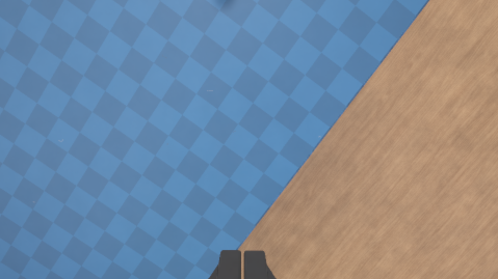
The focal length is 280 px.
The lateral move that lines the hand up with pixel (9, 32) is 20.3 centimeters to the left.
To line up on pixel (9, 32), the camera view shows the gripper should go up.
Projected onto the approach axis, the distance from the fingertips to pixel (173, 245) comes to 14.8 centimeters.
In the pointing direction, the distance still to close between the jaws and pixel (203, 146) is 14.9 centimeters.
To be level with pixel (9, 32), the gripper must still advance 15.4 centimeters.
The left/right gap between the gripper fingers and pixel (173, 245) measures 6.8 centimeters to the left.
